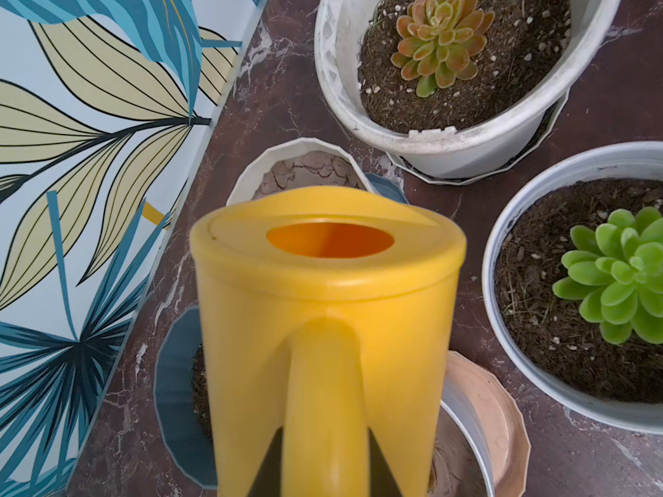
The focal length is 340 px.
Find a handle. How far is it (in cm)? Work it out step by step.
Location: (327, 432)
Endpoints: (283, 434), (368, 434)
Apparent span = 368 - 283 = 85 px
Physical span ≈ 1.6 cm
Depth = focal length × physical span / apparent span = 340 × 1.6 / 85 = 6.4 cm
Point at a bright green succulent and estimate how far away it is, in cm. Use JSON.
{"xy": [638, 280], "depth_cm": 15.8}
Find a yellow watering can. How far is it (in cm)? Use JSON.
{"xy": [327, 269], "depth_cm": 8.2}
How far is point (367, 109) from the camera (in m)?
0.257
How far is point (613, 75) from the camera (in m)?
0.270
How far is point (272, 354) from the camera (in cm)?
8.8
